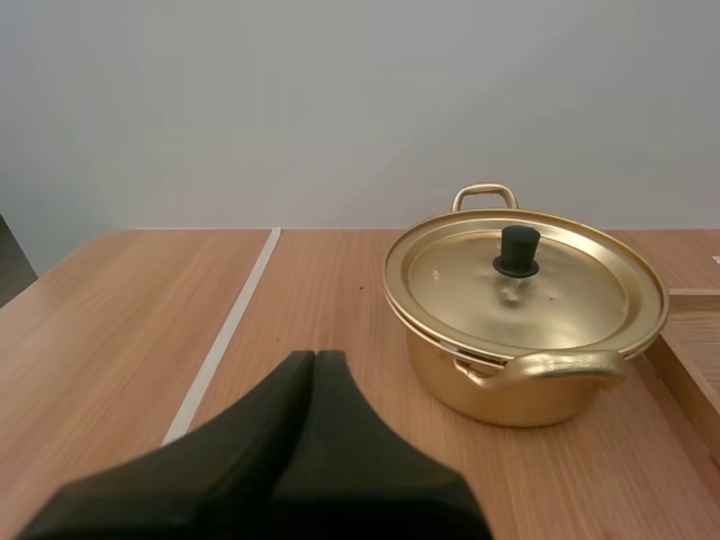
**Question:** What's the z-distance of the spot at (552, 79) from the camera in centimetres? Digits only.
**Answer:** 40.1

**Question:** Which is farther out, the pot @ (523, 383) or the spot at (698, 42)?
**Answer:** spot at (698, 42)

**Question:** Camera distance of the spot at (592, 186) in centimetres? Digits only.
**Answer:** 45.4

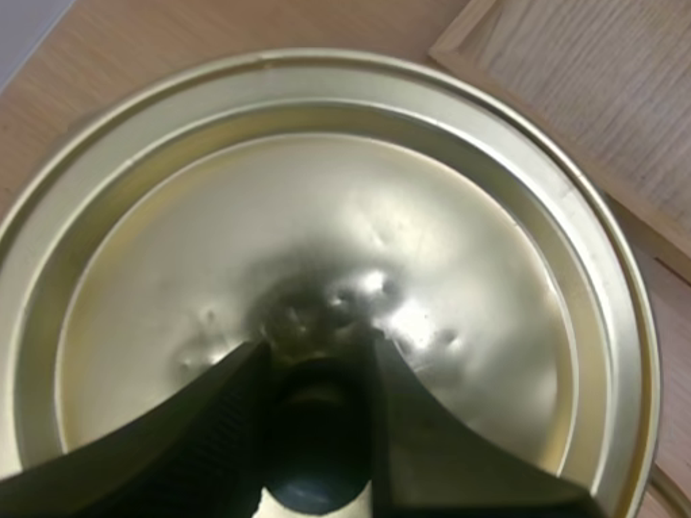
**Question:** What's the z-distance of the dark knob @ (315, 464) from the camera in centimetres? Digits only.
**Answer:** 11.6

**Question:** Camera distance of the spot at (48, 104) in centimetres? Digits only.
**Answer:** 24.5

